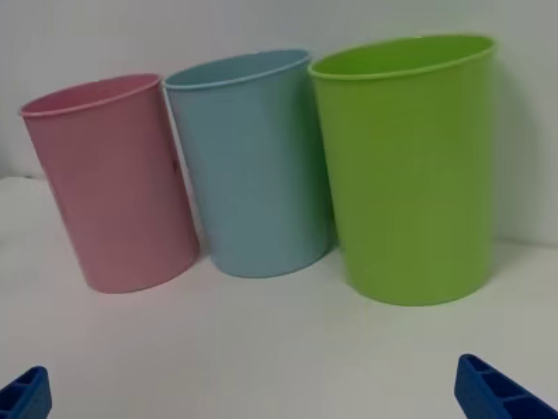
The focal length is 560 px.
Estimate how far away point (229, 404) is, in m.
0.453
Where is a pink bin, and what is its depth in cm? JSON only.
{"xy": [115, 182], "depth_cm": 59.6}
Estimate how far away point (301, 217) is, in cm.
58.8
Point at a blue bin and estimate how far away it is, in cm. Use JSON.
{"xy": [256, 162], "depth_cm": 54.0}
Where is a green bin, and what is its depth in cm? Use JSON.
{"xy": [411, 168], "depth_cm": 44.3}
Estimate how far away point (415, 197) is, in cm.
45.6
